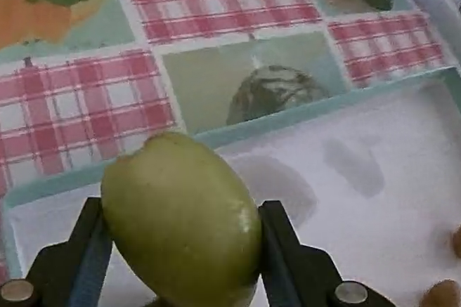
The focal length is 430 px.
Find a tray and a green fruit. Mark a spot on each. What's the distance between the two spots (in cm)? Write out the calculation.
Tray: at (375, 173), depth: about 22.9 cm
Green fruit: at (180, 215), depth: about 10.1 cm
Difference in the image plane: about 11.5 cm
Depth difference = 22.9 - 10.1 = 12.8 cm
Straight-line distance = sqrt(difference in the image plane^2 + depth difference^2) = sqrt(11.5^2 + 12.8^2) = 17.2 cm
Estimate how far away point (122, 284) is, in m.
0.162
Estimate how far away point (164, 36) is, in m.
0.228
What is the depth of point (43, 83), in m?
0.193
